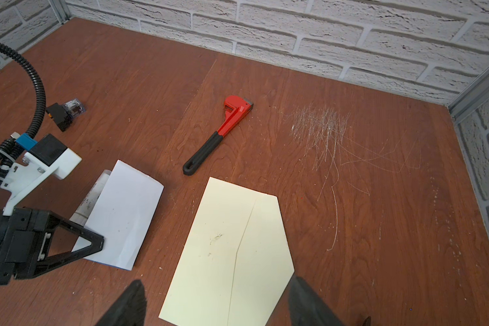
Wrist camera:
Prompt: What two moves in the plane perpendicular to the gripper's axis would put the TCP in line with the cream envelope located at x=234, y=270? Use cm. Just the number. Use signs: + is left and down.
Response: (-3.0, 19.5)

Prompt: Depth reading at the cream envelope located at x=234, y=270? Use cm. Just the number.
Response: 33.1

